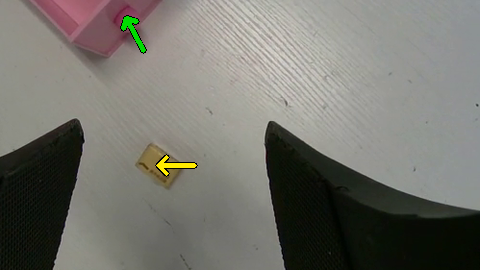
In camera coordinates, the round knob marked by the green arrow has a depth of 28 centimeters.
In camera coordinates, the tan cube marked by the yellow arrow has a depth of 30 centimeters.
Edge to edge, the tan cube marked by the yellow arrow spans 2 centimeters.
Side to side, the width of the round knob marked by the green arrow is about 2 centimeters.
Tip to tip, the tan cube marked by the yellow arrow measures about 3 centimeters.
